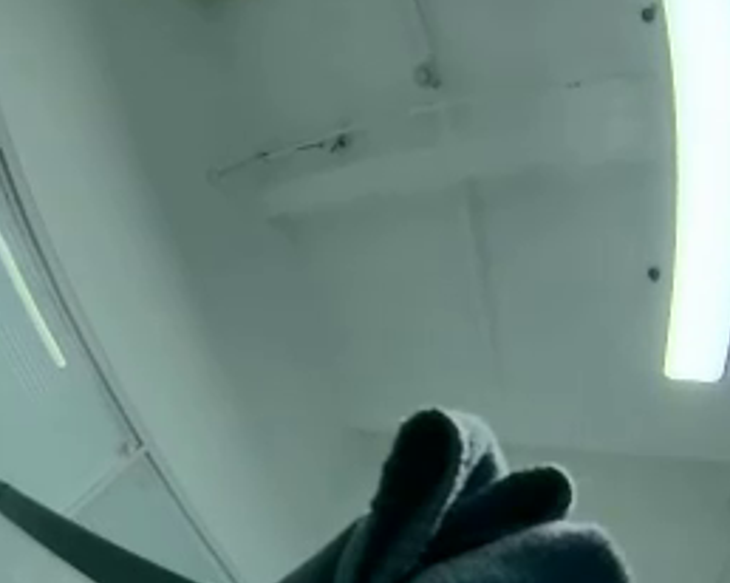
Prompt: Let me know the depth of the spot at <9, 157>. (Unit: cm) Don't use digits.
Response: one hundred twenty-seven centimetres

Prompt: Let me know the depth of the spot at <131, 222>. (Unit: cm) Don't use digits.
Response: one hundred seventy centimetres

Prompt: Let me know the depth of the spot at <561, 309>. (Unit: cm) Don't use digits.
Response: two hundred centimetres

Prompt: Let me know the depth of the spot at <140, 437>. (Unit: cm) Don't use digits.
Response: one hundred fifty-six centimetres

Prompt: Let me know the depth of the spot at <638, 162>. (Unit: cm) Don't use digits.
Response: one hundred sixty-four centimetres

